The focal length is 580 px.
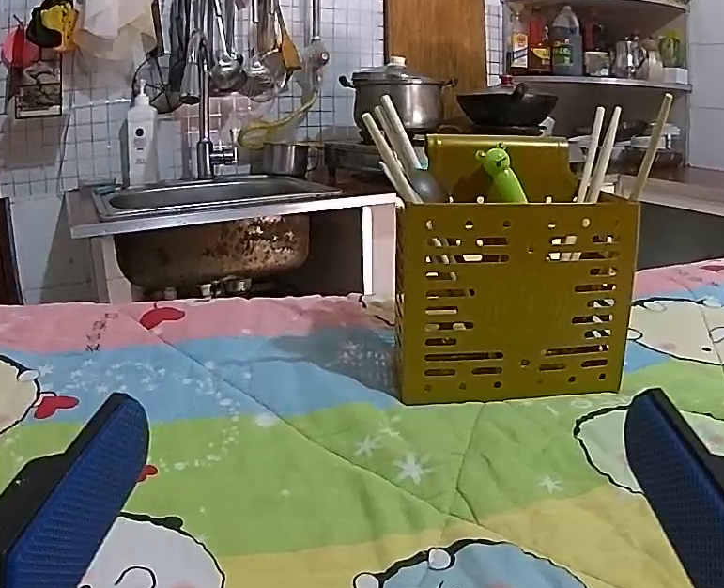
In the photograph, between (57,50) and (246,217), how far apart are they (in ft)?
2.389

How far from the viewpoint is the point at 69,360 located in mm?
411

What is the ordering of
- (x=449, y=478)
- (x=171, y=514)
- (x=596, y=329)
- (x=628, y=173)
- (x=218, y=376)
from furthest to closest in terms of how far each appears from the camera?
1. (x=628, y=173)
2. (x=218, y=376)
3. (x=596, y=329)
4. (x=449, y=478)
5. (x=171, y=514)

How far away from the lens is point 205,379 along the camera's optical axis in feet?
1.270

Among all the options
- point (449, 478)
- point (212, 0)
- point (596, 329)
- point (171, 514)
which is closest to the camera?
point (171, 514)

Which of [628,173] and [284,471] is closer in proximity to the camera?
[284,471]

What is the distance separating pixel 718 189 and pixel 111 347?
1.566 metres

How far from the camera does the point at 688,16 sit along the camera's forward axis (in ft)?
5.978

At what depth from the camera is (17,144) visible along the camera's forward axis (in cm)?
134.6

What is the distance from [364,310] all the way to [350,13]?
1.510 meters

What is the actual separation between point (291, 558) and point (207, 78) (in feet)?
4.787

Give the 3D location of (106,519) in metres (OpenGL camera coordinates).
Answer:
(-0.043, -0.039, -0.086)

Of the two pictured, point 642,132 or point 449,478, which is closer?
point 449,478

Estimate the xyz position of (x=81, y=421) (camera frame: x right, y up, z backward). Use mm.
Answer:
(-174, -82, -326)

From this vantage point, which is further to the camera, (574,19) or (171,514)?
(574,19)

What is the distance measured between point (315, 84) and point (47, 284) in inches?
39.20

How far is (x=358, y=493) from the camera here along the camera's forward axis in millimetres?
279

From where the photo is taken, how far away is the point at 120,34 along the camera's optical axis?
1.271 m

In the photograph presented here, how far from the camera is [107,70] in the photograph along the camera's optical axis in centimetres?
141.2

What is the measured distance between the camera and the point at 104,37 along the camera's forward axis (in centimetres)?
123.5

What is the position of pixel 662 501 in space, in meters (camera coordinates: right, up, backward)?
(0.052, -0.038, -0.088)

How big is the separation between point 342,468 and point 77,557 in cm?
23.2

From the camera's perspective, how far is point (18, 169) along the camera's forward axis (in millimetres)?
1365
